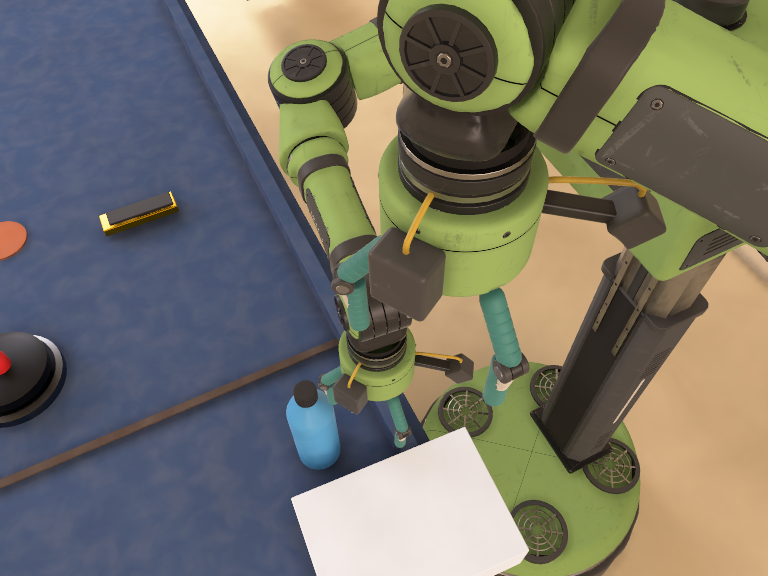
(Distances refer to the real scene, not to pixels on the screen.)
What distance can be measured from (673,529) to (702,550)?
3.16 inches

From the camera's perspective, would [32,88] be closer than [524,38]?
No

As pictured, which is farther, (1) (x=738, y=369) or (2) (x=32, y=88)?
(1) (x=738, y=369)

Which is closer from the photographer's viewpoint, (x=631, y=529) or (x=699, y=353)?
(x=631, y=529)

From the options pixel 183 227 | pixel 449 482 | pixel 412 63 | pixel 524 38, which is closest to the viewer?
pixel 524 38

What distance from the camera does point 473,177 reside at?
28.0 centimetres

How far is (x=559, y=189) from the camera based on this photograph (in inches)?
94.45

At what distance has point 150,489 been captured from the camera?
1028 mm

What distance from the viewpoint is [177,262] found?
1.284 m

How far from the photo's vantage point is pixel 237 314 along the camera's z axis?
1.213 meters

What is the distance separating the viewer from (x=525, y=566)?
4.786 feet

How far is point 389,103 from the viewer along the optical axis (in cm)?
268.4

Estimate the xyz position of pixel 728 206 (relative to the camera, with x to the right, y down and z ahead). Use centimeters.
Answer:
(12.6, -3.0, 24.0)

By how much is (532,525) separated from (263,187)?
955mm

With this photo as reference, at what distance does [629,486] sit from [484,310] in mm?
1368

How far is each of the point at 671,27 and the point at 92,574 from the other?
3.404 feet

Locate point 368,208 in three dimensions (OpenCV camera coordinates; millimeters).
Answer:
(-56, -287, 2357)

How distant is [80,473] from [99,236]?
49.8 centimetres

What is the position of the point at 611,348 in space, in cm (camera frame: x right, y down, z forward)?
(41.3, 11.0, 118.7)

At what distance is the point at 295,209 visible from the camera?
1.360m

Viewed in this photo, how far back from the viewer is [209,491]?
1025mm

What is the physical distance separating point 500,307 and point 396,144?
0.327 ft

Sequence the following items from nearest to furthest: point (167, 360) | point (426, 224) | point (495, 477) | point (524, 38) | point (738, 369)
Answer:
point (524, 38) → point (426, 224) → point (167, 360) → point (495, 477) → point (738, 369)
